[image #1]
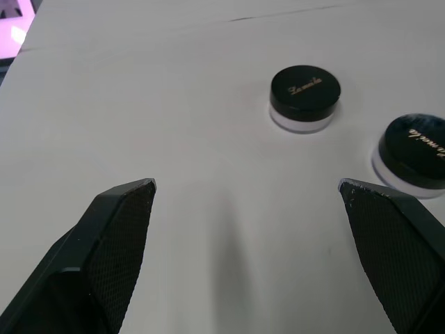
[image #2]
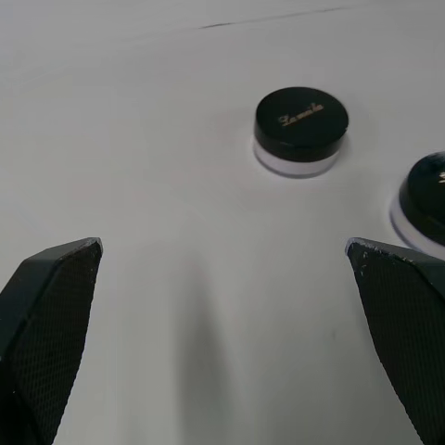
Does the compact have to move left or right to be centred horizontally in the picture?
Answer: left
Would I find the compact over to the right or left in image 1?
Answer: right
